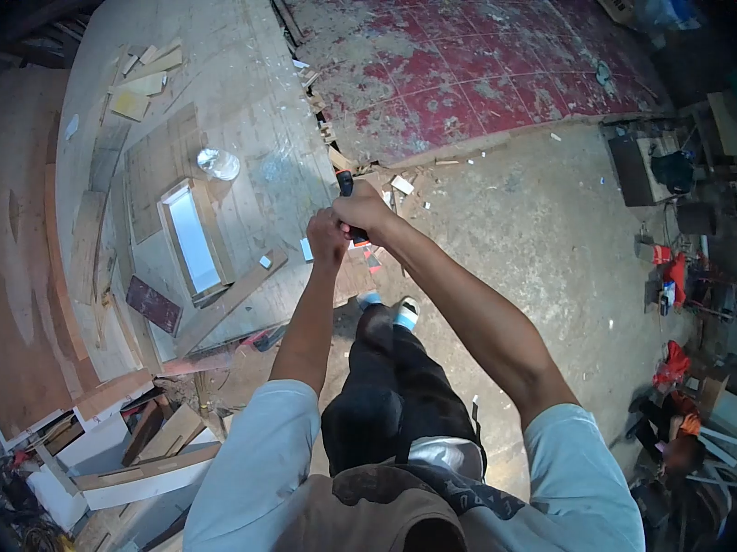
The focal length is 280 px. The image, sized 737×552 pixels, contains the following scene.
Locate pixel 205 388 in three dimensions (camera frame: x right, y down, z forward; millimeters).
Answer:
(-996, 686, 1426)

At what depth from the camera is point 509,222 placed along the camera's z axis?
1285 mm

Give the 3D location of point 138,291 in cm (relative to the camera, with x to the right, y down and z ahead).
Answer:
(-65.3, 3.7, 60.9)

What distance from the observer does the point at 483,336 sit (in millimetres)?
286

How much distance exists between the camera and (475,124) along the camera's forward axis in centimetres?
110.2

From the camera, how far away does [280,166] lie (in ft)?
1.95

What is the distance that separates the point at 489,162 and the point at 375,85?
66.2cm

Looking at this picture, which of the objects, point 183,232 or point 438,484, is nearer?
point 438,484

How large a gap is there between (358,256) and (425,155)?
788 millimetres

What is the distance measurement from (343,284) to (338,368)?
0.87 m

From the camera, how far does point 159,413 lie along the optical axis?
133.3 centimetres

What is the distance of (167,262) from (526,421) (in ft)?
2.75

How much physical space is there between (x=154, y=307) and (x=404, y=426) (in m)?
0.68

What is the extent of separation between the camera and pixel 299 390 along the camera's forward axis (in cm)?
29.1

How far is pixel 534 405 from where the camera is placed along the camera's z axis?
229 mm

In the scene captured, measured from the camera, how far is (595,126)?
1084 millimetres

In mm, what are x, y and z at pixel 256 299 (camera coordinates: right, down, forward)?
(-265, 55, 636)

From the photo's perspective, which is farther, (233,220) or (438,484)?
(233,220)

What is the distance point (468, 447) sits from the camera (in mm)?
472

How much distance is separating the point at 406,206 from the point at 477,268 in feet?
1.52
